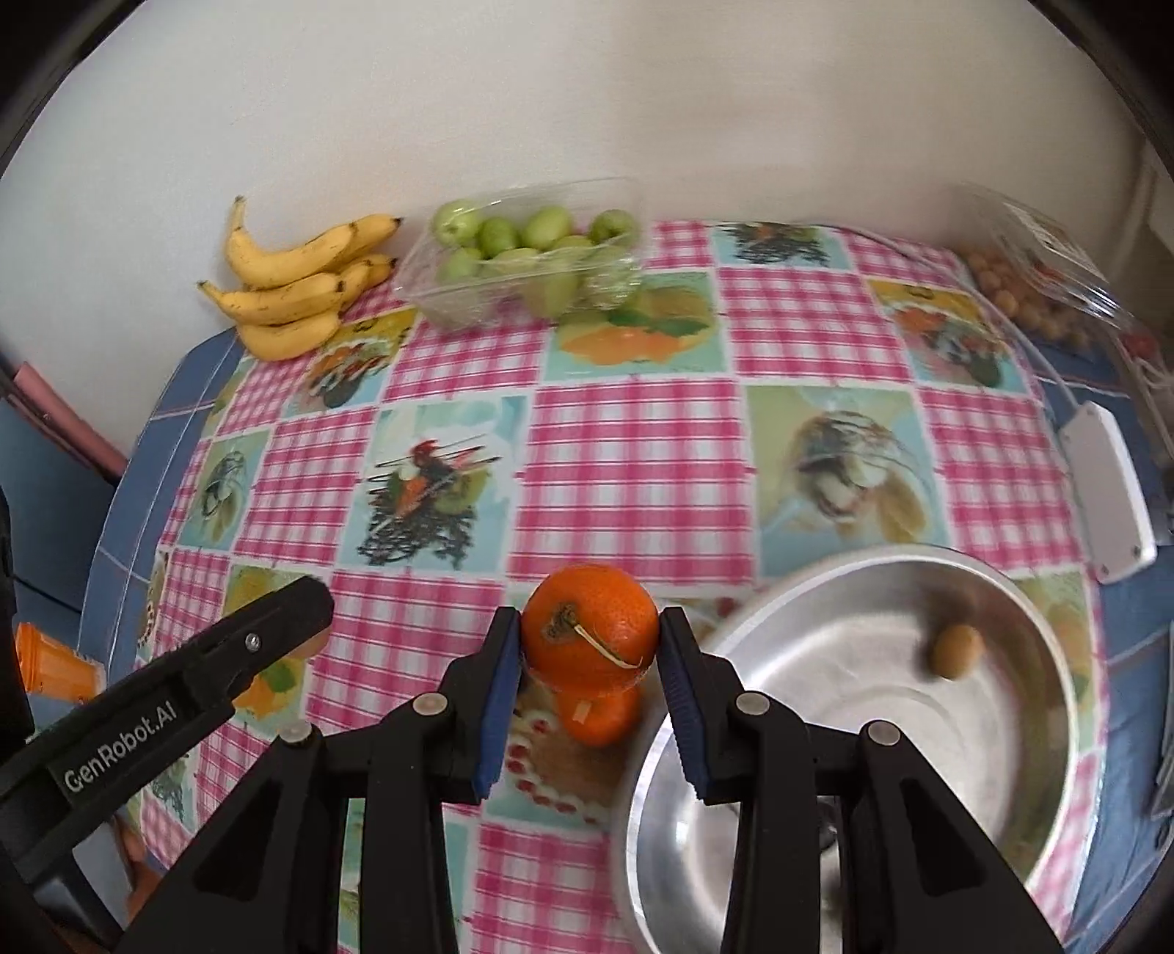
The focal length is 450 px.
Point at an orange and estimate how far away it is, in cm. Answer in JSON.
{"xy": [591, 624], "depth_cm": 10.4}
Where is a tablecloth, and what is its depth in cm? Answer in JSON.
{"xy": [630, 439], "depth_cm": 24.7}
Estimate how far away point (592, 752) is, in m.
0.181
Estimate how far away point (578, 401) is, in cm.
26.5
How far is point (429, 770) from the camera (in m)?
0.062
